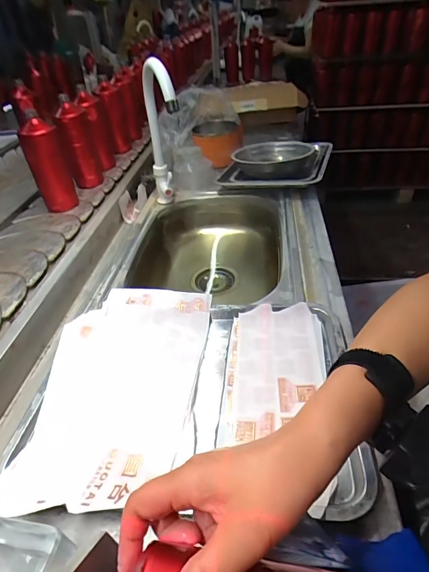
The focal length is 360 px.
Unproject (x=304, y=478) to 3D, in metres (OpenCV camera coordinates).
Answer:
(0.053, 0.113, 0.213)

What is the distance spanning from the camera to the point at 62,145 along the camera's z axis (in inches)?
34.49

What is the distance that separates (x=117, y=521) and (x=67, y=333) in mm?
278

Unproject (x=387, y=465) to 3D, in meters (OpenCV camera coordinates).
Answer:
(0.129, 0.134, 0.270)

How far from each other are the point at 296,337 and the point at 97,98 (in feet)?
2.945

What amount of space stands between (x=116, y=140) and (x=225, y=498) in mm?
1140

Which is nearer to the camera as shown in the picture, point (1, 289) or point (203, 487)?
point (203, 487)

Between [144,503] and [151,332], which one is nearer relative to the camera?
[144,503]

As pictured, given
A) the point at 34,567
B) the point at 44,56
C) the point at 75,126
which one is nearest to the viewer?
the point at 34,567

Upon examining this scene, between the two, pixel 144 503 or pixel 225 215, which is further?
pixel 225 215

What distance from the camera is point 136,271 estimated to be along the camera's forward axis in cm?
73.5

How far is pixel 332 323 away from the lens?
506 mm

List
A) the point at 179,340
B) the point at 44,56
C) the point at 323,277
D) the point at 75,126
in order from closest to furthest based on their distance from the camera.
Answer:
1. the point at 179,340
2. the point at 323,277
3. the point at 75,126
4. the point at 44,56

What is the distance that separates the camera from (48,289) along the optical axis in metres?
0.607

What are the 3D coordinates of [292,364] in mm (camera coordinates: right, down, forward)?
(100, 102, 469)

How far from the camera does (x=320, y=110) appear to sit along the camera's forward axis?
7.945ft

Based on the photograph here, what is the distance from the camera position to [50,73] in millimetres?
2091

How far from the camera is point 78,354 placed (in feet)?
1.703

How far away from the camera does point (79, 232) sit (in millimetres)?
786

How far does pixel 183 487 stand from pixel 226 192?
77.9 cm

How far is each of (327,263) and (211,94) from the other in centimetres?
76.7

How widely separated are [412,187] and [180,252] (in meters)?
2.219

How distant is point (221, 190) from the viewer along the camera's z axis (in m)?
0.918
